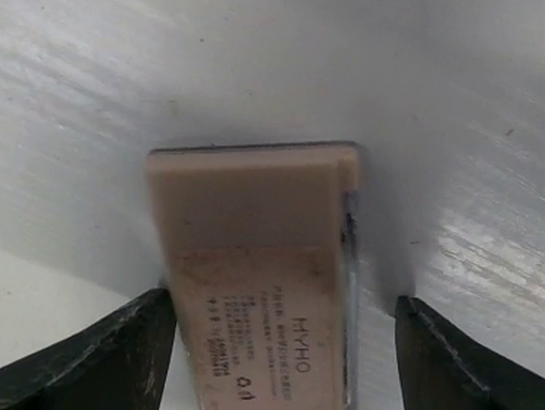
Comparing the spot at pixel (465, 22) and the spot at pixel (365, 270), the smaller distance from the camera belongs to the spot at pixel (465, 22).
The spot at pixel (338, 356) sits fourteen centimetres from the camera.
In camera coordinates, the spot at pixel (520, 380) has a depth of nine centimetres.
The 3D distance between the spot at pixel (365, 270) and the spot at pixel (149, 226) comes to five centimetres.
